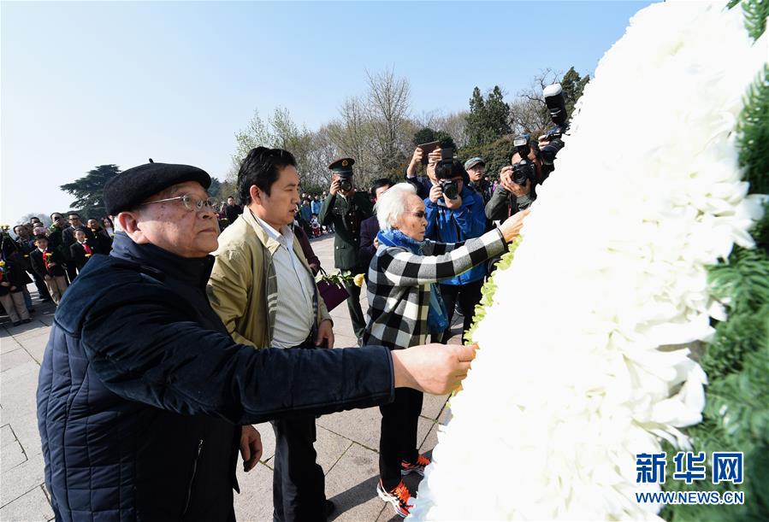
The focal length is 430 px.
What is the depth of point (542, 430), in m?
0.686
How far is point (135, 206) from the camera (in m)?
1.156
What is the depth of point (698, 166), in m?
0.628
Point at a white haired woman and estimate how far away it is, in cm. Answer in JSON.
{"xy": [414, 313], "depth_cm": 168.0}
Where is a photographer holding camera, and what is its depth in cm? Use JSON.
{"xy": [455, 228], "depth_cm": 283.4}
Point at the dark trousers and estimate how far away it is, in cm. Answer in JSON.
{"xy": [399, 434], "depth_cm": 176.8}
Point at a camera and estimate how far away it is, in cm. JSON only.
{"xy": [557, 120], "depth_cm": 191.1}
